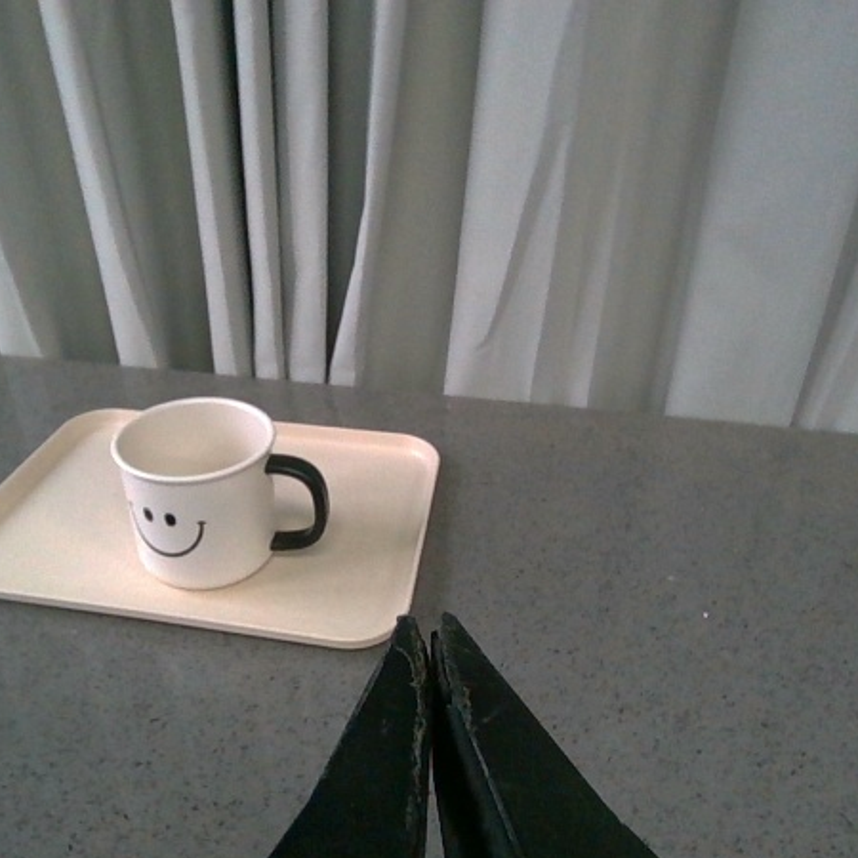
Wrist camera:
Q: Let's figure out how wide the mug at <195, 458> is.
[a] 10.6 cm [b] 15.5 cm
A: [a] 10.6 cm
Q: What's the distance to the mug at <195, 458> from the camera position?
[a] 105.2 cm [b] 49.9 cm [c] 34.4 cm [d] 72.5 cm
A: [b] 49.9 cm
